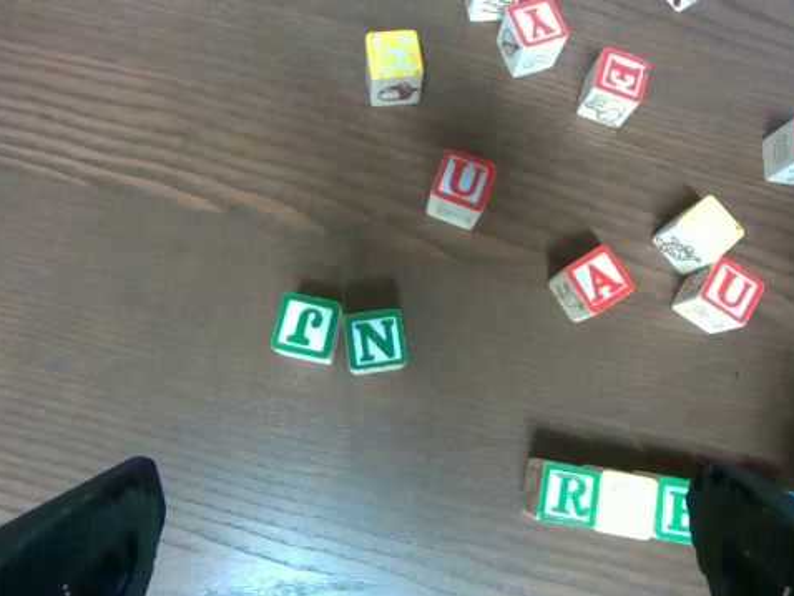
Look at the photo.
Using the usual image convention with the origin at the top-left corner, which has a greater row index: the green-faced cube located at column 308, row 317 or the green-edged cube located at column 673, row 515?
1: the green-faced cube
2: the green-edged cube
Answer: 2
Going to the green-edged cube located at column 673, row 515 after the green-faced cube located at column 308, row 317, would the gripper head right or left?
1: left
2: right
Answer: 2
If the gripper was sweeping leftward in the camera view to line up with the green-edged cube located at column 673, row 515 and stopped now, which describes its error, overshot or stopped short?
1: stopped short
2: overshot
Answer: 2
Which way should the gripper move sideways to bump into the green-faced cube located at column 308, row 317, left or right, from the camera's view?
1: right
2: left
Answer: 2
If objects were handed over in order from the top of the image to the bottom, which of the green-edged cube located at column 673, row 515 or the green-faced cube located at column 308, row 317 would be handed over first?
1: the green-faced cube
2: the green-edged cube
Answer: 1
